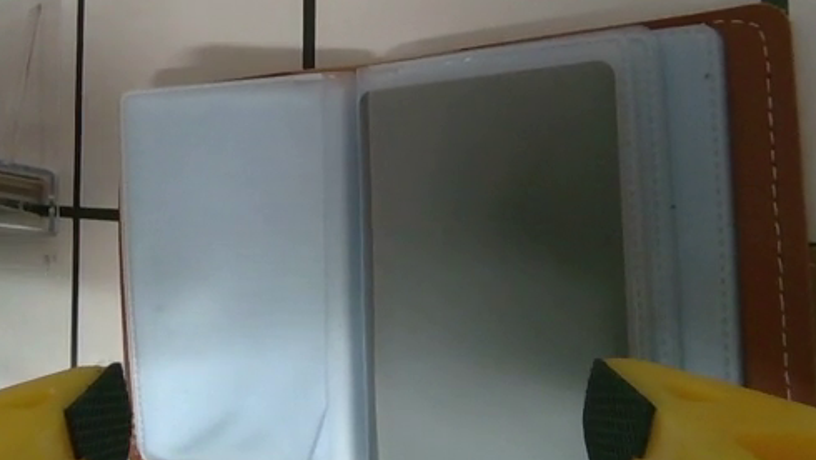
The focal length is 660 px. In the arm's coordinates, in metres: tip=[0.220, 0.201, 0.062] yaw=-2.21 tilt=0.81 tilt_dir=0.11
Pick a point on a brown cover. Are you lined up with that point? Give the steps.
Brown cover: at (758, 40)
Spot straight below the gripper: (479, 348)
Gap right in the picture ≈ 0.049 m
Gap up in the picture ≈ 0.054 m
Picture right, in the arm's axes = (cos(yaw), sin(yaw)) = (cos(-2.21), sin(-2.21)) = (-0.597, -0.803)
Picture up, in the arm's axes = (-sin(yaw), cos(yaw)) = (0.803, -0.597)
Move = gap right * picture right + gap up * picture up = 0.049 * (-0.597, -0.803) + 0.054 * (0.803, -0.597) = (0.014, -0.072) m
New position = tip + move = (0.220, 0.201) + (0.014, -0.072) = (0.234, 0.129) m
Length of the move = sqrt(0.014^2 + (-0.072)^2) = 0.073 m
Lined up (within 0.02 m)? 0.073 >= 0.02, so no
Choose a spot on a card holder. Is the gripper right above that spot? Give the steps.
Card holder: at (387, 260)
Spot straight below the gripper: (479, 348)
Gap right in the picture ≈ -0.020 m
Gap up in the picture ≈ 0.016 m
Picture right, in the arm's axes = (cos(yaw), sin(yaw)) = (cos(-2.21), sin(-2.21)) = (-0.597, -0.803)
Picture up, in the arm's axes = (-sin(yaw), cos(yaw)) = (0.803, -0.597)
Move = gap right * picture right + gap up * picture up = -0.020 * (-0.597, -0.803) + 0.016 * (0.803, -0.597) = (0.025, 0.007) m
New position = tip + move = (0.220, 0.201) + (0.025, 0.007) = (0.245, 0.208) m
Length of the move = sqrt(0.025^2 + 0.007^2) = 0.026 m
Lined up (within 0.02 m)? 0.026 >= 0.02, so no
